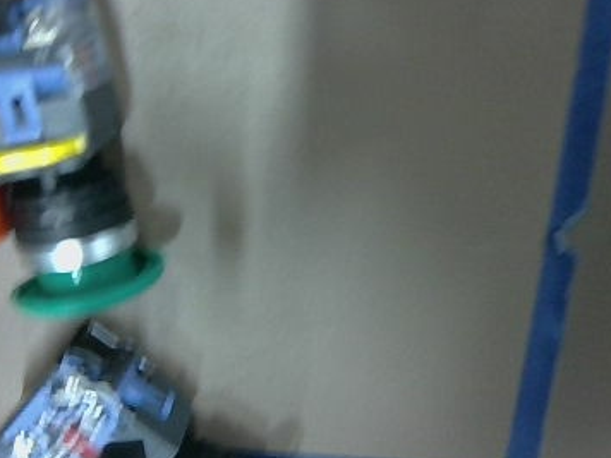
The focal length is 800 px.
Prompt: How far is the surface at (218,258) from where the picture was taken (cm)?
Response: 22.7 centimetres.

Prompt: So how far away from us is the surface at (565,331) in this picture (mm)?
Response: 238 millimetres.

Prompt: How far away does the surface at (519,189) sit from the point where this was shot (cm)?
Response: 22.4 centimetres.

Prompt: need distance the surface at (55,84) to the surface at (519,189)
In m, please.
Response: 0.127 metres.

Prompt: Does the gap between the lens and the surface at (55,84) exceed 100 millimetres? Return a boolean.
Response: True

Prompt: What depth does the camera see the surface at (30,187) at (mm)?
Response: 195 millimetres.

